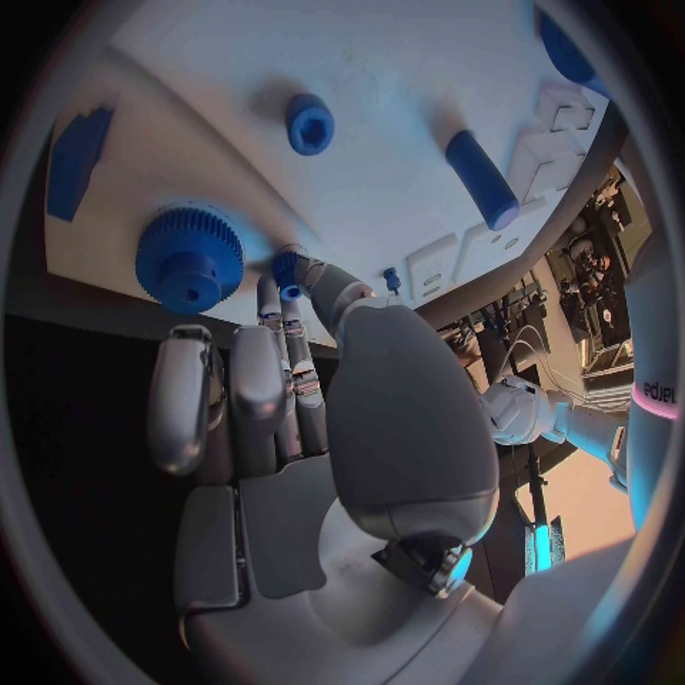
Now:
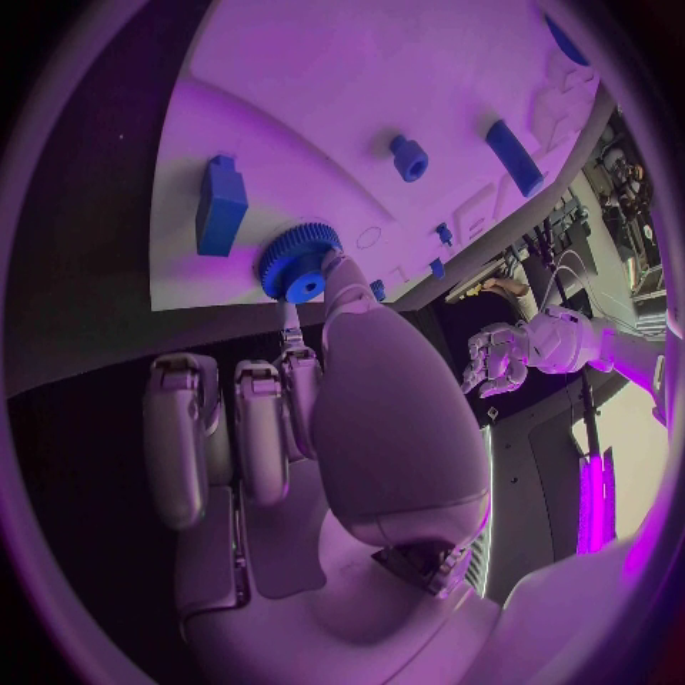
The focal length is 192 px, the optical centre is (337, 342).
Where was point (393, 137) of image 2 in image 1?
[291, 97]
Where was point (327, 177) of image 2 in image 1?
[217, 151]
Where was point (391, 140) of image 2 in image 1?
[289, 101]
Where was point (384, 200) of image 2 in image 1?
[292, 198]
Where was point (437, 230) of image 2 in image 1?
[384, 274]
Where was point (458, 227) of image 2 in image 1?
[411, 278]
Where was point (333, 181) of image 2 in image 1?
[226, 159]
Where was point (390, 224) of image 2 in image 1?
[317, 246]
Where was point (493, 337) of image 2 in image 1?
hidden
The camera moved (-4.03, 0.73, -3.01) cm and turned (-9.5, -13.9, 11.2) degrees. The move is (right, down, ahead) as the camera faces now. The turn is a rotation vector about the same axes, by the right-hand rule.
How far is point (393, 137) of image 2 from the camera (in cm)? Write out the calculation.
Match in image 1: (291, 97)
Lens distortion: too large to triangulate
Depth ≈ 6.2 cm
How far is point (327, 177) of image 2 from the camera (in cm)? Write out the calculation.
Match in image 1: (217, 151)
Lens distortion: too large to triangulate
Depth ≈ 8.3 cm
